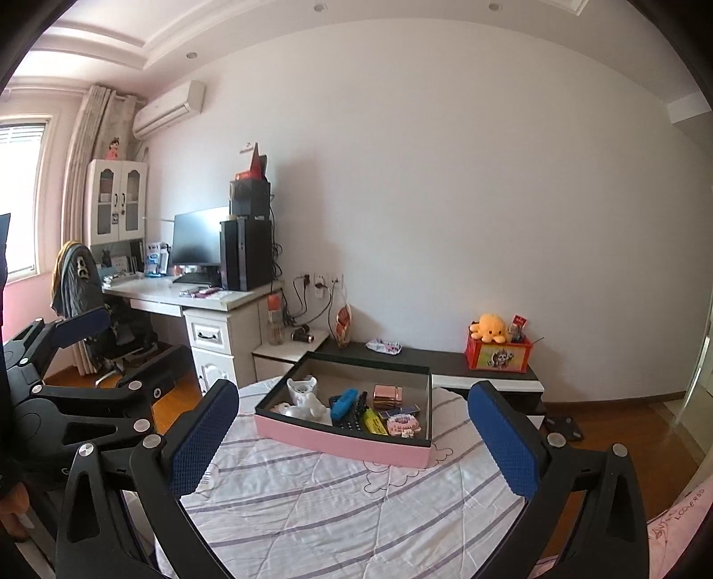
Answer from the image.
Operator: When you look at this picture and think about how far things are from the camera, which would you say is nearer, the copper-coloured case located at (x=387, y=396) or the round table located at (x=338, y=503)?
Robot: The round table.
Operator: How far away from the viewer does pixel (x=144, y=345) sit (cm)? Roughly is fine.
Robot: 151 centimetres.
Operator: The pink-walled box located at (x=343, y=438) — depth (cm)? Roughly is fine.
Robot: 37 centimetres.
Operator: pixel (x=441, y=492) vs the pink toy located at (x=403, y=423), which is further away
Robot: The pink toy located at (x=403, y=423).
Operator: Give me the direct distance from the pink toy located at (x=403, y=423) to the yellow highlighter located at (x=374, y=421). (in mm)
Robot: 51 millimetres.
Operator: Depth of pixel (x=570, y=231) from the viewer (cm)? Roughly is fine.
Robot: 115 centimetres.
